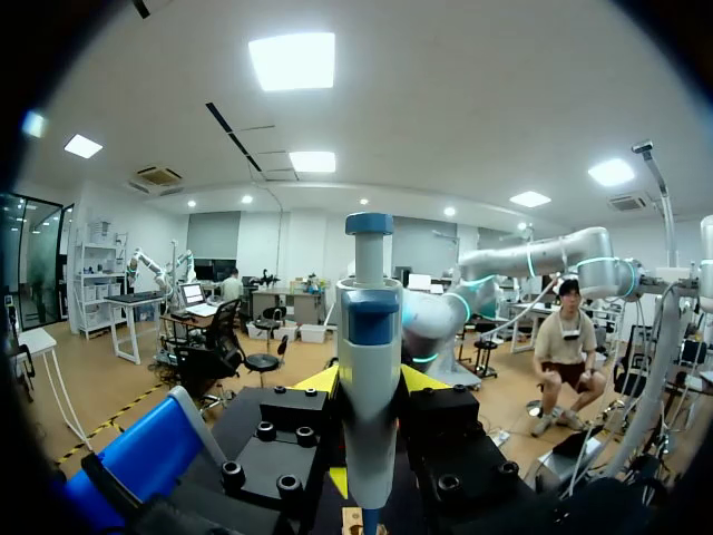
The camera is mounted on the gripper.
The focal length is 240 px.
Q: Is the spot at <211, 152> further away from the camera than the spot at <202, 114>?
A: Yes.
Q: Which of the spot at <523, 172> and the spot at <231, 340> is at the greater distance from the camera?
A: The spot at <523, 172>.
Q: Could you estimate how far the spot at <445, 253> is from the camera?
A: 18.9 ft.
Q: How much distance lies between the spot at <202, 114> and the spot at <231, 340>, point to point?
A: 7.0 ft.
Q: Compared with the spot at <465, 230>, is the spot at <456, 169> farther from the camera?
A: No.
